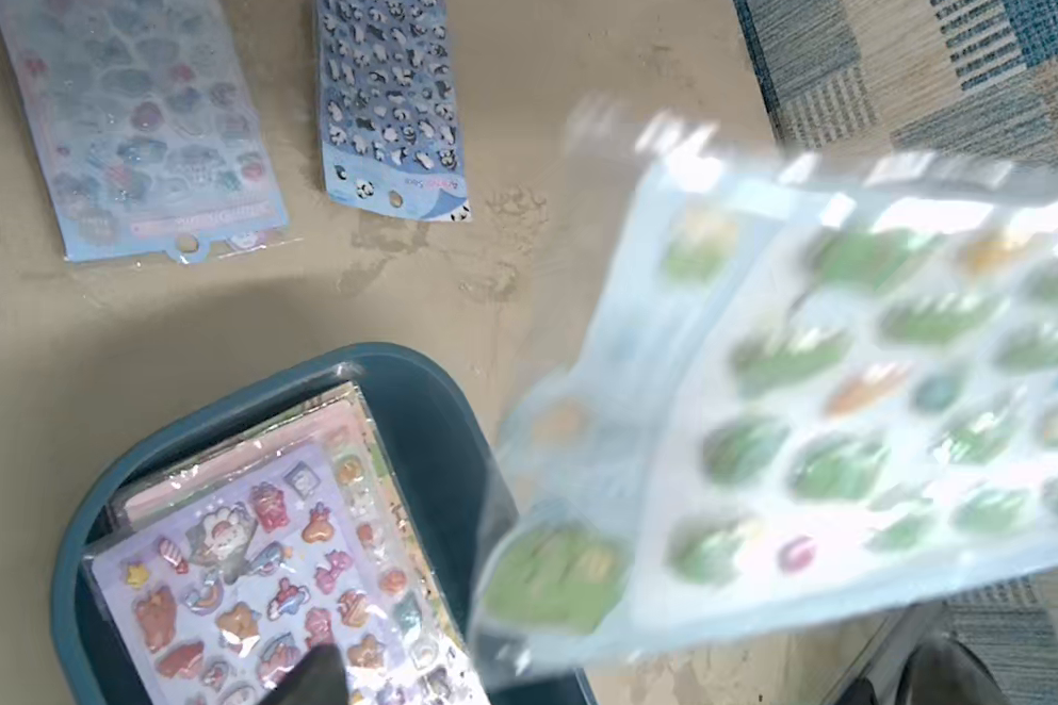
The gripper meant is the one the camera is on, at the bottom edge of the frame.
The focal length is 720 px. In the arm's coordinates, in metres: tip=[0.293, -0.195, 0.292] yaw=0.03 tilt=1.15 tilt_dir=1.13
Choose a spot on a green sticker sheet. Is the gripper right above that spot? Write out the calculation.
Green sticker sheet: pixel (976, 397)
Where the gripper would land: (135, 668)
Error right in the image ≈ 0.060 m
Error up in the image ≈ 0.042 m
Image right, in the arm's axes = (cos(yaw), sin(yaw)) = (cos(0.03), sin(0.03)) = (1.000, 0.030)
Image up, in the arm's axes = (-sin(yaw), cos(yaw)) = (-0.030, 1.000)
Move = error right · image right + error up · image up = 0.060 · (1.000, 0.030) + 0.042 · (-0.030, 1.000) = (0.059, 0.044) m
Target = tip + move = (0.293, -0.195) + (0.059, 0.044) = (0.352, -0.151) m
Distance to move = √(0.059² + 0.044²) = 0.074 m
Lined up (within 0.02 m)? 0.074 ≥ 0.02, so no
